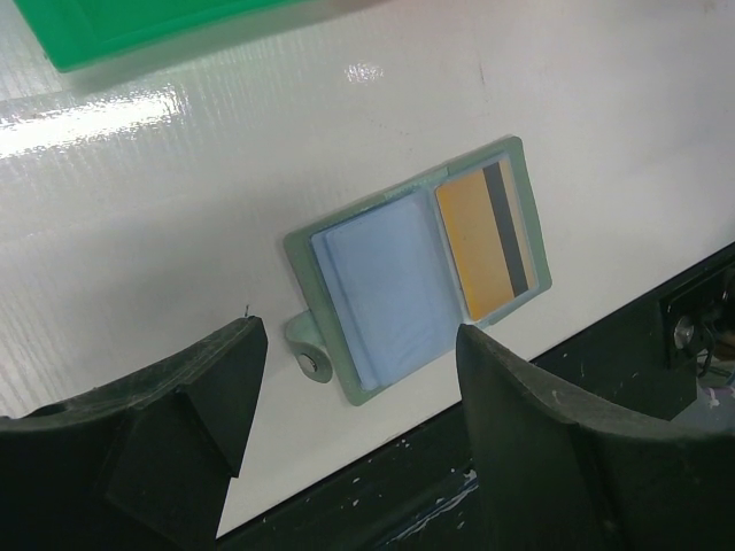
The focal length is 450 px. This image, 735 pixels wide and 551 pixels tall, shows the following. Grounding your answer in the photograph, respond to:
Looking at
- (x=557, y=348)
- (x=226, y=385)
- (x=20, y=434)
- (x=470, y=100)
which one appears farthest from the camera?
(x=557, y=348)

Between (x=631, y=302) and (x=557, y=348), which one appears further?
(x=631, y=302)

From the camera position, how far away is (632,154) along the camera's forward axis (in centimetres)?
32.5

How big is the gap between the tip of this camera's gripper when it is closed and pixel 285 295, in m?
0.082

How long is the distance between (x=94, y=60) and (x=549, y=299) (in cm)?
28.7

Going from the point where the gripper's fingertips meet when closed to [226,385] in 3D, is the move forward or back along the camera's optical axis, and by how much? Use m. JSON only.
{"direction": "back", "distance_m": 0.037}

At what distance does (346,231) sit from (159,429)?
162 mm

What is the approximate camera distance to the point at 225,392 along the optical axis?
0.368 ft

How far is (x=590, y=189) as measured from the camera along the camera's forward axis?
12.26 inches

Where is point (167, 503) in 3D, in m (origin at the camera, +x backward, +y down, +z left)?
(-0.082, 0.041, 0.036)

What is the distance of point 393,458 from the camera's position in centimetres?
27.3

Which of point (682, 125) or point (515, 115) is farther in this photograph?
point (682, 125)

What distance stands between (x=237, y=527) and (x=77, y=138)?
0.200 m

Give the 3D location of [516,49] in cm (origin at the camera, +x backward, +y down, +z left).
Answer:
(-26.1, -13.5, -9.1)

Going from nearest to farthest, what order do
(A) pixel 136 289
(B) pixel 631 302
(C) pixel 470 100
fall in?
(A) pixel 136 289, (C) pixel 470 100, (B) pixel 631 302

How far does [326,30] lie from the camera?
210 millimetres

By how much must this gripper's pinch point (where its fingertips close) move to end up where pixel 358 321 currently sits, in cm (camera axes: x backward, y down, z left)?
(-9.1, 0.7, -0.2)

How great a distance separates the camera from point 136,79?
17.9cm

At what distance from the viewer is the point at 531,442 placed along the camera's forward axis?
76 millimetres

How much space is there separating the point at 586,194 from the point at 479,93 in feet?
0.377

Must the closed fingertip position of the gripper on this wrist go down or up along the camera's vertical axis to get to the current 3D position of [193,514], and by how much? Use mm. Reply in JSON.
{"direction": "down", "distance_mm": 33}

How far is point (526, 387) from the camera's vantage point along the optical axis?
88 millimetres

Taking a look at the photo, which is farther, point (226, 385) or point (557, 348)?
point (557, 348)

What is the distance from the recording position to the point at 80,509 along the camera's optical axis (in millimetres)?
62

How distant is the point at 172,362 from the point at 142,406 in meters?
0.027

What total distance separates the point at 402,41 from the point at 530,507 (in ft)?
0.726

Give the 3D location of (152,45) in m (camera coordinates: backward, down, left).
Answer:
(-0.180, -0.094, 0.084)
